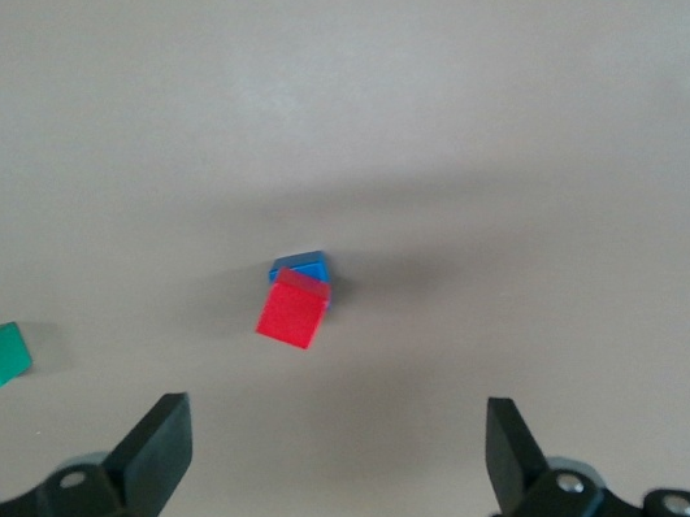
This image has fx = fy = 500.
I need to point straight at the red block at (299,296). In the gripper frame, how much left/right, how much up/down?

left 5.2cm and down 3.2cm

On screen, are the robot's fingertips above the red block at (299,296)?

no

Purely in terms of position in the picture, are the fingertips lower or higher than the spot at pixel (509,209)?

lower

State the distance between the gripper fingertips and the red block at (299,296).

26.8cm

